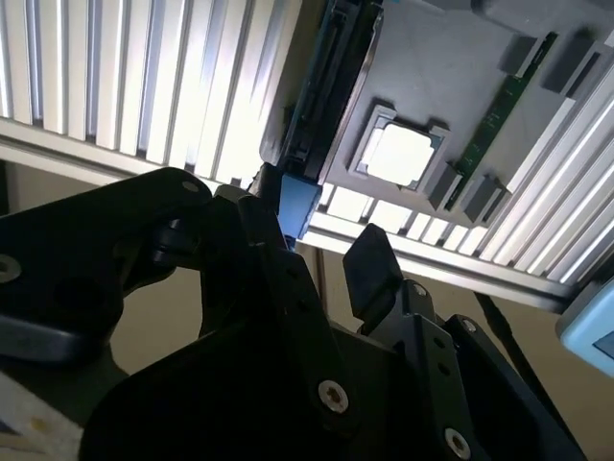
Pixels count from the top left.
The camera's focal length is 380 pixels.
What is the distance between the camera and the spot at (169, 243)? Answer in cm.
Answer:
9.9 centimetres
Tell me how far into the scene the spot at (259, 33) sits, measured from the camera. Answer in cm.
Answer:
26.8 centimetres
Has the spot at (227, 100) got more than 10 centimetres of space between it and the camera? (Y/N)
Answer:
Y
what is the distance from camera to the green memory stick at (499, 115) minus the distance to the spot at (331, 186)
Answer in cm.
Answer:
-6.3 centimetres
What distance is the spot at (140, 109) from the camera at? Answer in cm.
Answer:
30.1 centimetres
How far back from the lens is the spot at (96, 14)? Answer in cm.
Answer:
26.5 centimetres
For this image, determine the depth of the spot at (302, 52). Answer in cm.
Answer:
26.5 centimetres
